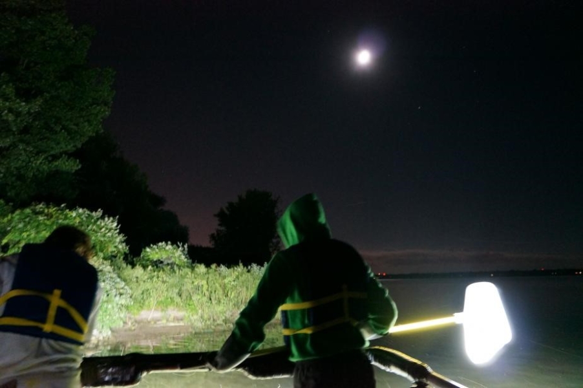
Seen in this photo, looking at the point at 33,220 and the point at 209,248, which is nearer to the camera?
the point at 33,220

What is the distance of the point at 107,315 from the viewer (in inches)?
483

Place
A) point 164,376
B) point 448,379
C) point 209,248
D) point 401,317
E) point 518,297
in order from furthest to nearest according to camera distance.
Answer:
point 518,297, point 209,248, point 401,317, point 164,376, point 448,379

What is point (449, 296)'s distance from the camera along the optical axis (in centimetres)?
6744

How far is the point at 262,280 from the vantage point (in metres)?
2.06

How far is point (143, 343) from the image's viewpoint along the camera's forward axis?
13219 millimetres

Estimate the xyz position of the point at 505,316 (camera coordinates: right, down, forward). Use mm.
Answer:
(1225, 700, 2734)

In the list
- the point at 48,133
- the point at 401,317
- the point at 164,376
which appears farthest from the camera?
the point at 401,317

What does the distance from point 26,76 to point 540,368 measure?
670 inches

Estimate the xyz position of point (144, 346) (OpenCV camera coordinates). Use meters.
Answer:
(-3.90, 4.06, 12.70)

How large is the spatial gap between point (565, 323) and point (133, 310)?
30732 mm

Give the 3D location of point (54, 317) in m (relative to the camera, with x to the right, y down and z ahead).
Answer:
(-1.10, 0.57, 2.22)

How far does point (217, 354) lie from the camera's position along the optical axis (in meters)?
2.05

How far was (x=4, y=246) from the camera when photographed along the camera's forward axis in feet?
37.8

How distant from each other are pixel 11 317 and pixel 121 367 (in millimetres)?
568

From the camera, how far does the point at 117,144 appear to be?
24.9 m

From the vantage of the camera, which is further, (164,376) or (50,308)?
(164,376)

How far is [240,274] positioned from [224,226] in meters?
35.0

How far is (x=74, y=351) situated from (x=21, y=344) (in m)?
0.24

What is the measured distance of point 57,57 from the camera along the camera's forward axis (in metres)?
11.3

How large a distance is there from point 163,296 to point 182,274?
958 millimetres

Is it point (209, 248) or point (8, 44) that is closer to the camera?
point (8, 44)

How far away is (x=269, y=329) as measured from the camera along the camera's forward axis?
1736 centimetres
